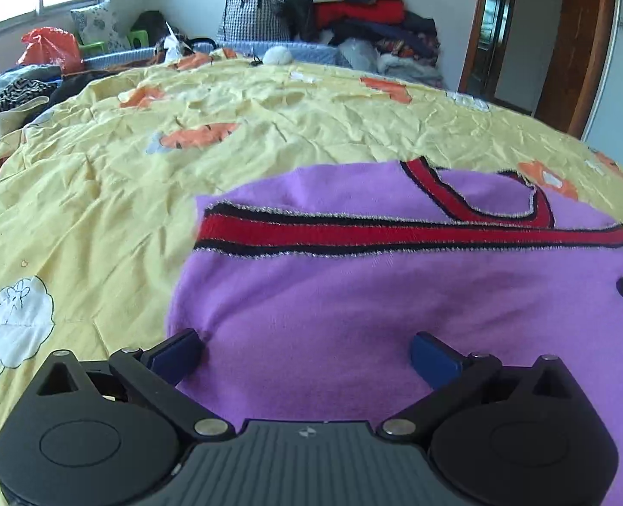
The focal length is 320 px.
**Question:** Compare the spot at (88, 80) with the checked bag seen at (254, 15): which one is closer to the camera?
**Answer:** Looks like the spot at (88, 80).

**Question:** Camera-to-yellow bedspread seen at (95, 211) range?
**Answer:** Roughly 0.198 metres.

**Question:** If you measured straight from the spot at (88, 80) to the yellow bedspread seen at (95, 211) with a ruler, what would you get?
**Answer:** roughly 0.504 metres

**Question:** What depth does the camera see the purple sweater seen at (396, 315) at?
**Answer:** Roughly 0.151 metres from the viewpoint.

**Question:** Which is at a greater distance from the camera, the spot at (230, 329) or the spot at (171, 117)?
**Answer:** It would be the spot at (171, 117).

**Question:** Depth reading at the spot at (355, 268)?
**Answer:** Around 0.171 metres.

